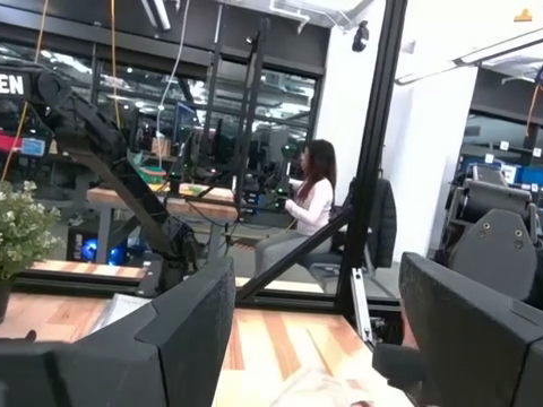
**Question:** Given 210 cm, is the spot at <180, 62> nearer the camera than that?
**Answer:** Nope.

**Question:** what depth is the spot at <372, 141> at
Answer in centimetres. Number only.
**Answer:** 75.3

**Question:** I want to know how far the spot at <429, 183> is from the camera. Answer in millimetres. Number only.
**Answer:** 4462

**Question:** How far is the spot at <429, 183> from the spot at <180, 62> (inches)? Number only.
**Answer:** 136.9

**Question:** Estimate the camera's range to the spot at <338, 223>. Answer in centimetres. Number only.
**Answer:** 76.5

